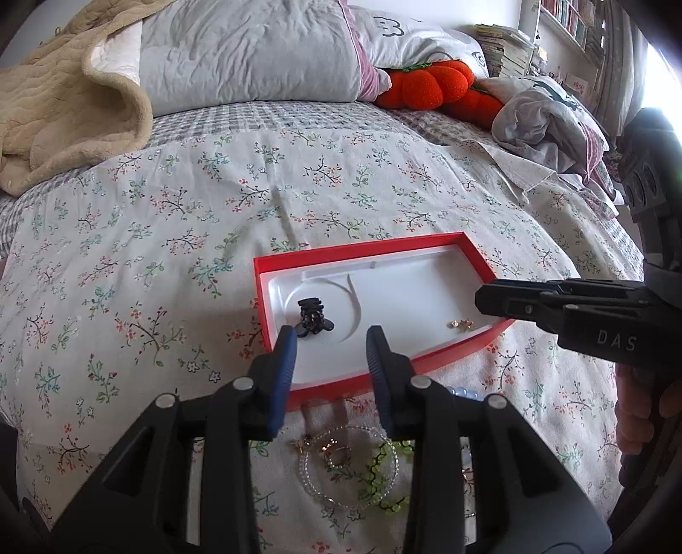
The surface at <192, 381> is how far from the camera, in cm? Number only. 15.9
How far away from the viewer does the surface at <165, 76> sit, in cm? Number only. 39.7
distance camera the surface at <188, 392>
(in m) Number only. 0.153
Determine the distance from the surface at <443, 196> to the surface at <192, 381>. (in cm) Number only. 40.9
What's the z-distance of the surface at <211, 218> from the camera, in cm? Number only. 29.9
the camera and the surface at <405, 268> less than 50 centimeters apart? Yes.
